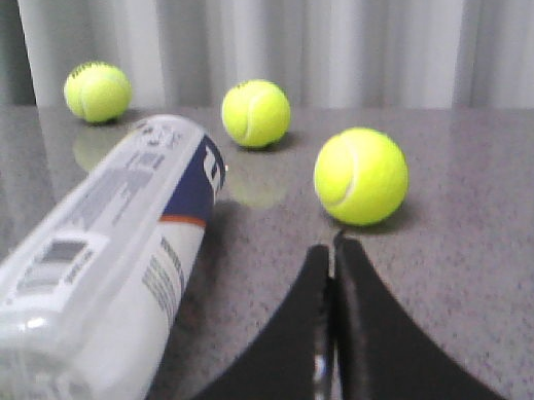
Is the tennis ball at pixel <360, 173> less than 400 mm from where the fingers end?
yes
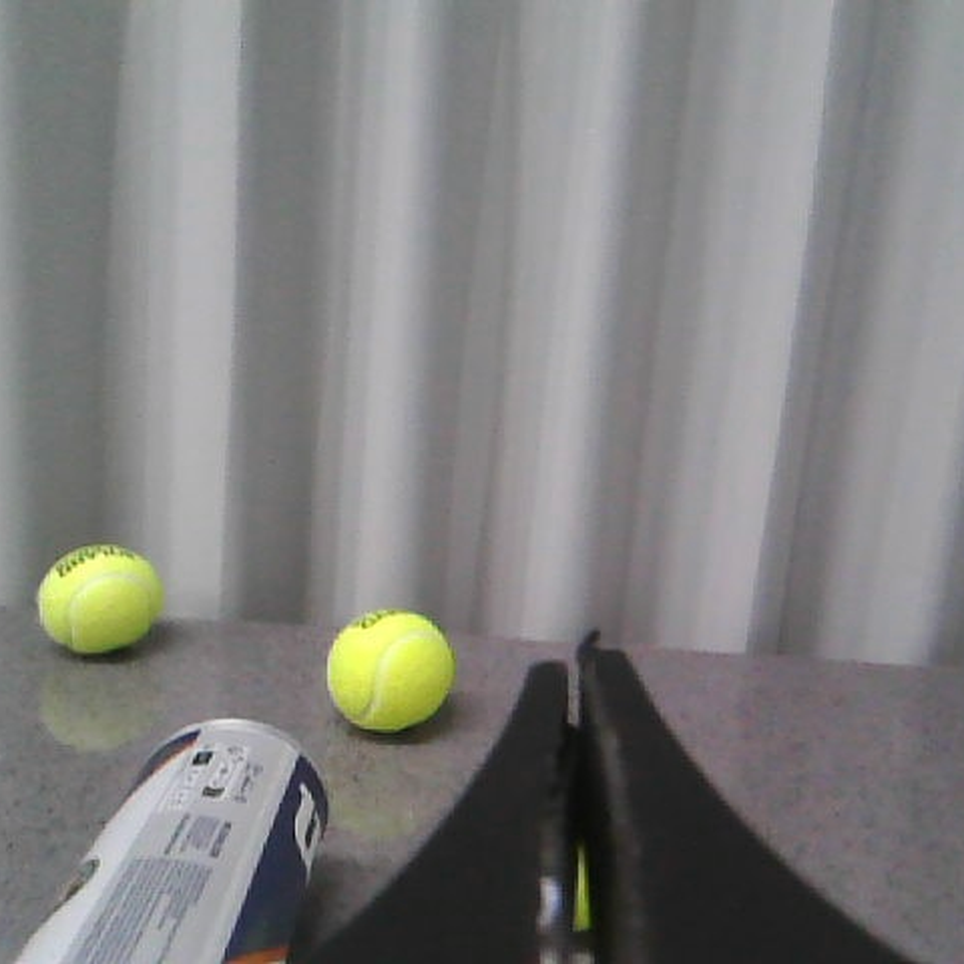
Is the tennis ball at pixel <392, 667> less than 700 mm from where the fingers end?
yes
